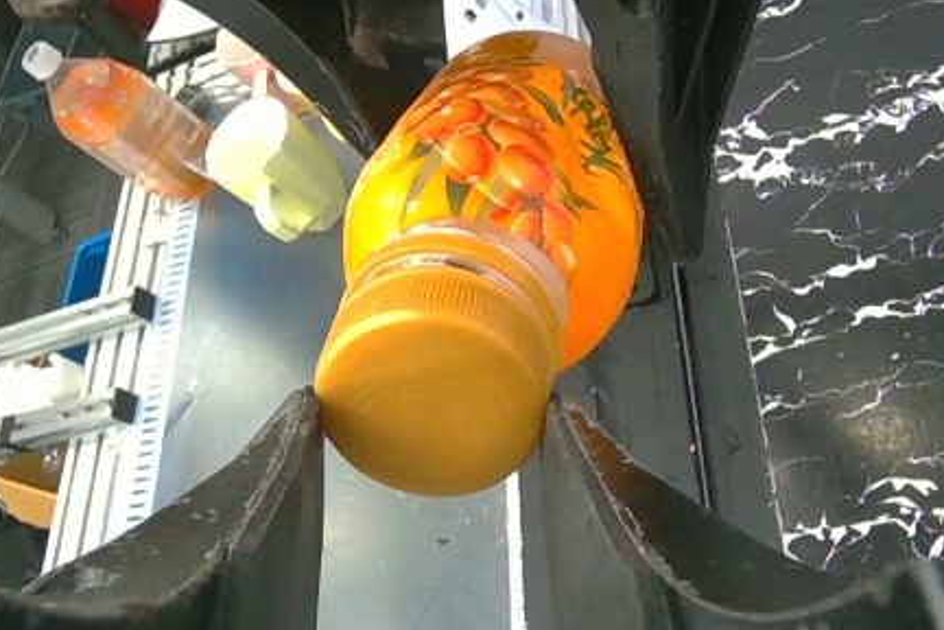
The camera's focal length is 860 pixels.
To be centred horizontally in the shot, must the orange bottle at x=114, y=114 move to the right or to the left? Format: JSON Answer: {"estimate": "right"}
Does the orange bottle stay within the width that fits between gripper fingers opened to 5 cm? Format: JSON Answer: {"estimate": false}
